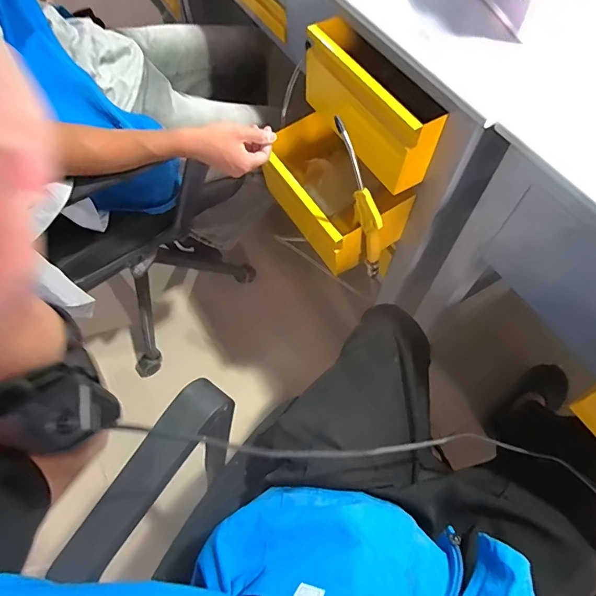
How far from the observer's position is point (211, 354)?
1251mm

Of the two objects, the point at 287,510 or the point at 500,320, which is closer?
the point at 287,510

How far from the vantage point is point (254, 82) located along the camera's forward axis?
103.7 centimetres

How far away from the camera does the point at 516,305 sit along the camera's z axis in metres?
1.229

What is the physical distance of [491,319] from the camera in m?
1.260

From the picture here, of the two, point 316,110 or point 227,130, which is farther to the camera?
point 316,110

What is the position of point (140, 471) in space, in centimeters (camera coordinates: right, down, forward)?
(-18.6, 20.5, 47.8)

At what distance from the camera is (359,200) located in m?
0.624

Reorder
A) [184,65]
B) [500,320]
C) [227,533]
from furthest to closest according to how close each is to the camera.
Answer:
[500,320]
[184,65]
[227,533]

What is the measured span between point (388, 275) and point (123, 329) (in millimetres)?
838

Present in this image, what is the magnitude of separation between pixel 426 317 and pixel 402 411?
300 mm

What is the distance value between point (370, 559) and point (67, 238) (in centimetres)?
69.9

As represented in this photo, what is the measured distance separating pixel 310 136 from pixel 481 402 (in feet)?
3.177

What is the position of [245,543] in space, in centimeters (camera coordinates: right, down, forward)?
(-6.0, 28.2, 46.6)

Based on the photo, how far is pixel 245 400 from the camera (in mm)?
1201

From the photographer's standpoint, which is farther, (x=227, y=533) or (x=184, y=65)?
(x=184, y=65)

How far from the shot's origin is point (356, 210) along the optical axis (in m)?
0.646

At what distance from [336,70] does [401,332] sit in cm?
46.3

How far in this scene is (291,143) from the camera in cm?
81.6

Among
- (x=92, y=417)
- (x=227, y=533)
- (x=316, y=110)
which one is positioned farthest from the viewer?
(x=316, y=110)

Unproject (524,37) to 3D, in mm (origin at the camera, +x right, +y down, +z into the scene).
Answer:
(283, -325, 505)

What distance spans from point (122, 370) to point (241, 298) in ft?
1.378

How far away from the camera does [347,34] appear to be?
634 mm
